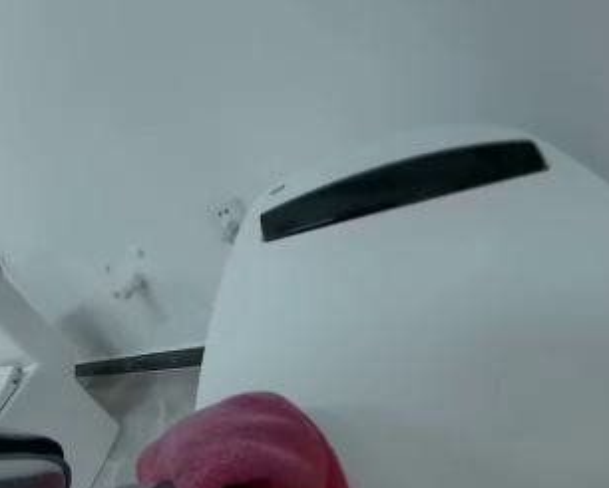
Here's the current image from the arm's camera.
**What is the depth value of point (88, 335)? Give it in metres. Roughly is fine.**
0.90 m.

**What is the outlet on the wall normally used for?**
It supplies electricity to appliances that are plugged into it.

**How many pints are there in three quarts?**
Six pints

**Say the depth of the pink cloth located at (249, 457). Give it in metres. Roughly is fine.**
0.08 m.

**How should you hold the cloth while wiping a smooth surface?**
Firmly, with light, even pressure

**Which is the closer of the two, point (434, 152) or point (265, 429)?**
Point (265, 429).

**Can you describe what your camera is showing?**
A pinkish-red cloth is against a large, smooth white object with a dark panel, with a pale wall, an outlet and a dark baseboard behind it.

